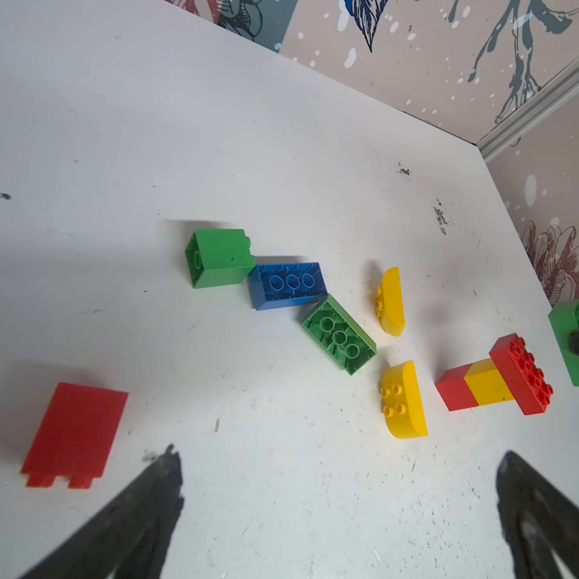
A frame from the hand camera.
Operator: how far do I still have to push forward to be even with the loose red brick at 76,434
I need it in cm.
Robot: 4.7cm
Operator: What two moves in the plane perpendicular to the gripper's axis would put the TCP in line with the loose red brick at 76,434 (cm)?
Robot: Left 12.6cm, then down 4.5cm
